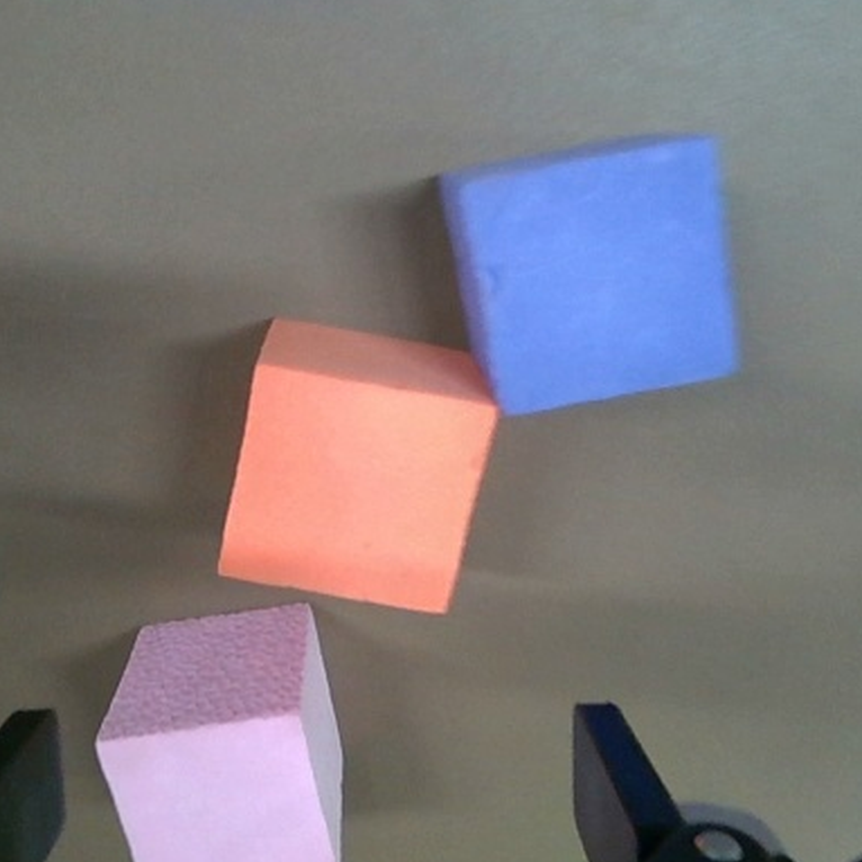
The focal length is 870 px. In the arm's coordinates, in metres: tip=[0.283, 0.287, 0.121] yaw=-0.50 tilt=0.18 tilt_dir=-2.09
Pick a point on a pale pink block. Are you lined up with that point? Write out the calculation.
Pale pink block: at (219, 743)
Spot straight below the gripper: (333, 560)
Error right in the picture: about -0.032 m
Error up in the picture: about -0.052 m
Picture right, in the arm's axes = (cos(yaw), sin(yaw)) = (cos(-0.50), sin(-0.50)) = (0.878, -0.479)
Picture up, in the arm's axes = (-sin(yaw), cos(yaw)) = (0.479, 0.878)
Move = error right * picture right + error up * picture up = -0.032 * (0.878, -0.479) + (-0.052) * (0.479, 0.878) = (-0.053, -0.030) m
Goal = tip + move = (0.283, 0.287) + (-0.053, -0.030) = (0.230, 0.257) m
Length of the move = sqrt((-0.053)^2 + (-0.030)^2) = 0.061 m
Lined up (within 0.02 m)? 0.061 >= 0.02, so no
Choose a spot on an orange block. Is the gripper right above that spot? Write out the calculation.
Orange block: at (367, 428)
Spot straight below the gripper: (333, 560)
Error right in the picture: about 0.010 m
Error up in the picture: about 0.036 m
Picture right, in the arm's axes = (cos(yaw), sin(yaw)) = (cos(-0.50), sin(-0.50)) = (0.878, -0.479)
Picture up, in the arm's axes = (-sin(yaw), cos(yaw)) = (0.479, 0.878)
Move = error right * picture right + error up * picture up = 0.010 * (0.878, -0.479) + 0.036 * (0.479, 0.878) = (0.026, 0.027) m
Goal = tip + move = (0.283, 0.287) + (0.026, 0.027) = (0.309, 0.314) m
Length of the move = sqrt(0.026^2 + 0.027^2) = 0.037 m
Lined up (within 0.02 m)? 0.037 >= 0.02, so no
